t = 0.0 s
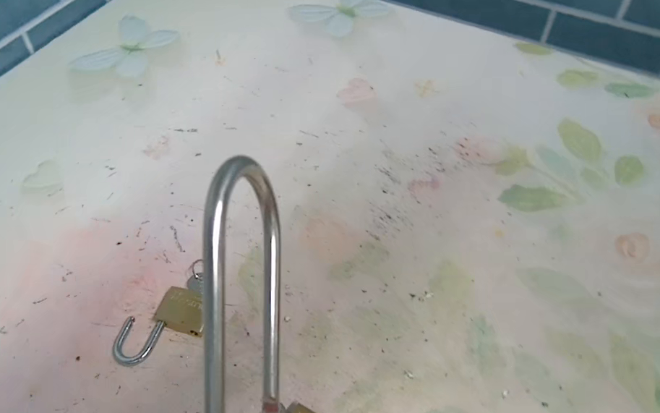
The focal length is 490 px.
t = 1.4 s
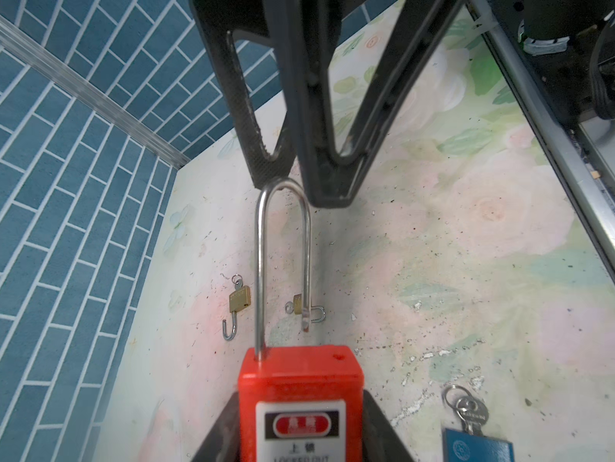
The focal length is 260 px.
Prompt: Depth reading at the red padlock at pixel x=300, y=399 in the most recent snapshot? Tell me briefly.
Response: Approximately 0.074 m.

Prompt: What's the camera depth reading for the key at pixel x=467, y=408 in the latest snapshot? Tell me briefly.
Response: It's 0.182 m away.

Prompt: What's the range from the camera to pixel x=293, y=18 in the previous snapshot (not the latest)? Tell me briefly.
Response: It's 0.585 m away.

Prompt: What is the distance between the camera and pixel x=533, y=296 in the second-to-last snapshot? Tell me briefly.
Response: 0.350 m from the camera.

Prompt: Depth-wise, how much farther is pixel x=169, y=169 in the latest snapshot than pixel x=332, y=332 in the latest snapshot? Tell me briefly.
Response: Pixel x=169, y=169 in the latest snapshot sits 0.504 m further back.

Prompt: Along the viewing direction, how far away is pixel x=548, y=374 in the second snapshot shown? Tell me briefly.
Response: 0.170 m.

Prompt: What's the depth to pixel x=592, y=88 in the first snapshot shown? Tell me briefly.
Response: Somewhere near 0.507 m.

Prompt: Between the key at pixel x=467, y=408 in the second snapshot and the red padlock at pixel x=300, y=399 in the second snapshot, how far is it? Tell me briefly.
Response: It's about 0.176 m.

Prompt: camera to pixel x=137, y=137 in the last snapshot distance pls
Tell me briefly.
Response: Approximately 0.710 m.

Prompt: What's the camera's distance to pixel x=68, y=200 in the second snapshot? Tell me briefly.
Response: Around 0.542 m.

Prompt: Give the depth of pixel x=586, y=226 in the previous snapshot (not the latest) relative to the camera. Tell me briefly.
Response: 0.393 m, roughly.

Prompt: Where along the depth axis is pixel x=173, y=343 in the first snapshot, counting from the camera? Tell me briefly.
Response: Looks like 0.316 m.

